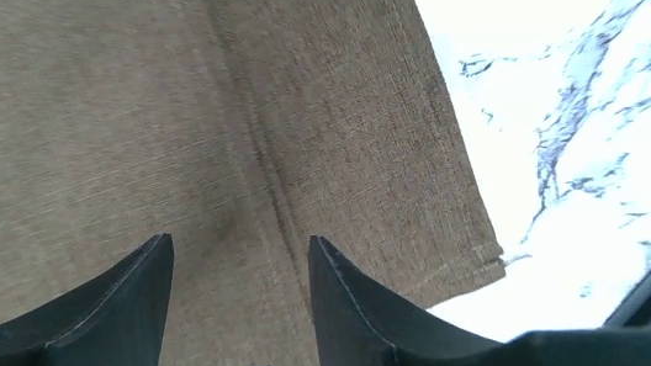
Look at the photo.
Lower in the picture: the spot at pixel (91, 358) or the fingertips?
the spot at pixel (91, 358)
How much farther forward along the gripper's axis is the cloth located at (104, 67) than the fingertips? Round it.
6 centimeters
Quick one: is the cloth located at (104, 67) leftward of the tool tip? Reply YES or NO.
YES
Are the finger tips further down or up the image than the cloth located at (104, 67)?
down
